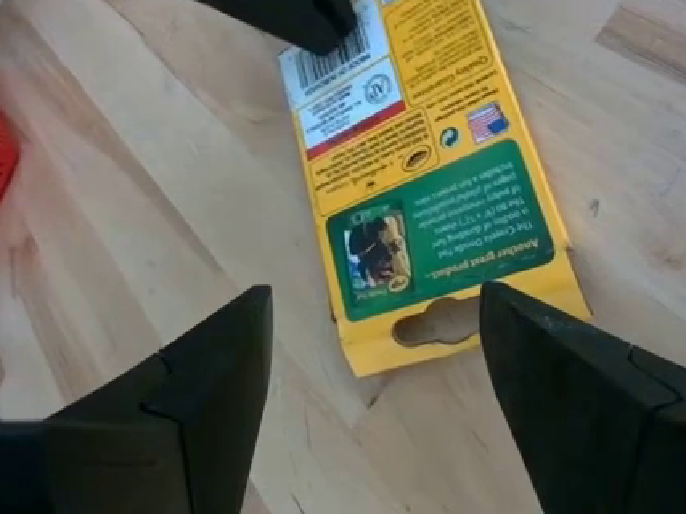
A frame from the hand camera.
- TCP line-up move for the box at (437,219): right by 17 millimeters, then up by 7 millimeters
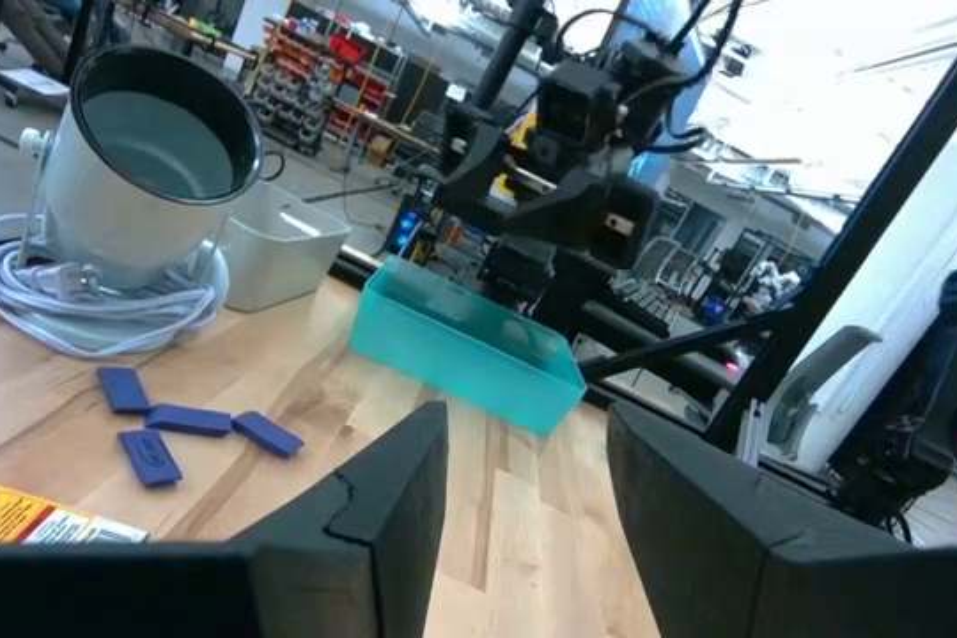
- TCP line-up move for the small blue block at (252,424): left by 150 millimeters, then down by 125 millimeters
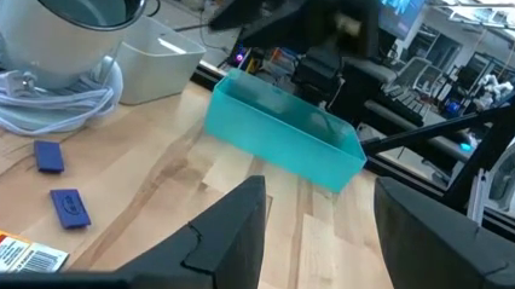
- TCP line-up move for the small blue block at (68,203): left by 176 millimeters, then down by 104 millimeters
